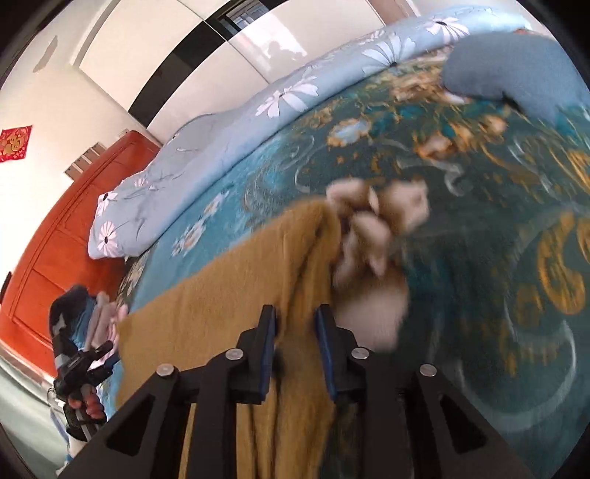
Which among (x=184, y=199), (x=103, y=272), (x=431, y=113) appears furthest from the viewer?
(x=103, y=272)

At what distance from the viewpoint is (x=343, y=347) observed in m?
0.085

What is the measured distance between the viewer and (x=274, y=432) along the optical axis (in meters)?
0.093

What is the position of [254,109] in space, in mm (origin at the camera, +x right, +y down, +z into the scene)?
(-109, -396, 530)

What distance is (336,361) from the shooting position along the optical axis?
77mm

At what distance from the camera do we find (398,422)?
44 mm

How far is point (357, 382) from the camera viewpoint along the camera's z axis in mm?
67

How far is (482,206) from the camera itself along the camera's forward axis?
9.6cm

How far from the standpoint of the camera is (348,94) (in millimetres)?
319

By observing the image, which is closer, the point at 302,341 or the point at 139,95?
the point at 302,341

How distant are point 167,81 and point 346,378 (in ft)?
7.016

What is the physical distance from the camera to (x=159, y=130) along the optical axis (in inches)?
61.58

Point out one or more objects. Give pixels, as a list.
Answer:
- blue-grey garment (516,70)

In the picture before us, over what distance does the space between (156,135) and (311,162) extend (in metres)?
2.084

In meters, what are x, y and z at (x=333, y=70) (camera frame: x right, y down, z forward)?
(0.086, -0.404, 0.376)

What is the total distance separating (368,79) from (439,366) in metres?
0.429

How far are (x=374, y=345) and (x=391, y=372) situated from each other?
4.5 centimetres

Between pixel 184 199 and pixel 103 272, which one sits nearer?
pixel 184 199
